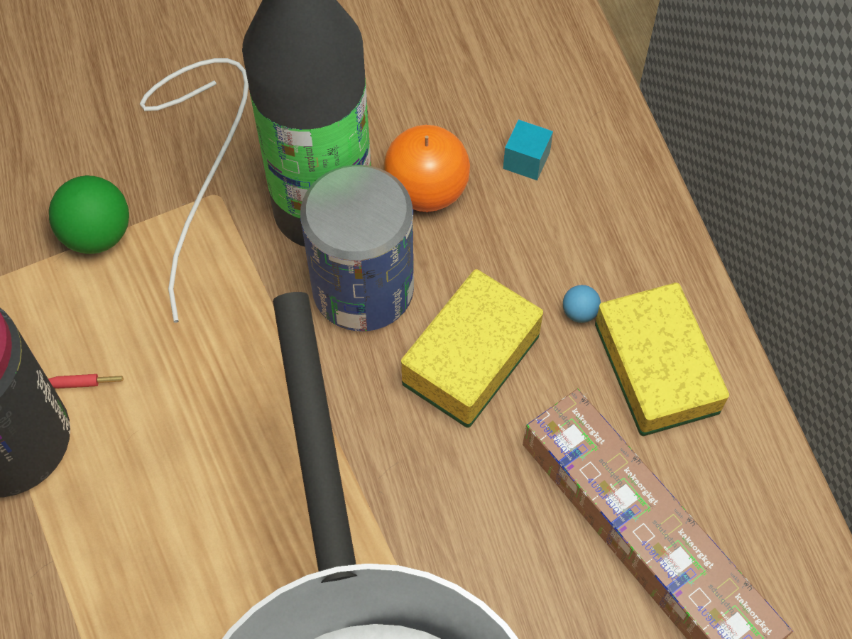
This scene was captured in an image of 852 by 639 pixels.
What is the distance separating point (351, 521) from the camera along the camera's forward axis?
865mm

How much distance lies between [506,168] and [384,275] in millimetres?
180

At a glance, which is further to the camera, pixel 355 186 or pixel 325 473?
pixel 355 186

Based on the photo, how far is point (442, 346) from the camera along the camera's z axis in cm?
88.1

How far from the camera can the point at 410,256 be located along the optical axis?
2.898ft

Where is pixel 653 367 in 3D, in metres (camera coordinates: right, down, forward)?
(0.155, 0.033, 0.883)

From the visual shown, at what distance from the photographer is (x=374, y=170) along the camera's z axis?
33.99 inches

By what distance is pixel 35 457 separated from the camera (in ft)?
2.77

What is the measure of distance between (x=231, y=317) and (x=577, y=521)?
286 mm

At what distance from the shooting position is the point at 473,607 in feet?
2.40

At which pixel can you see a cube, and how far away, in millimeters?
(527, 150), 970 millimeters

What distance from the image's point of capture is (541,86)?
1.03 metres

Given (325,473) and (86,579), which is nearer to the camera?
(325,473)

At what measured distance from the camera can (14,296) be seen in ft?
3.10

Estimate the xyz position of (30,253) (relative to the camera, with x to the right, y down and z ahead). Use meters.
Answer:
(-0.293, -0.049, 0.961)

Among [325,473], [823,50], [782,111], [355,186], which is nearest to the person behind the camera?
[325,473]

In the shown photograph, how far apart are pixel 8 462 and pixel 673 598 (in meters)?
0.43

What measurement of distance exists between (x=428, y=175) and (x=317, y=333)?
0.14 metres
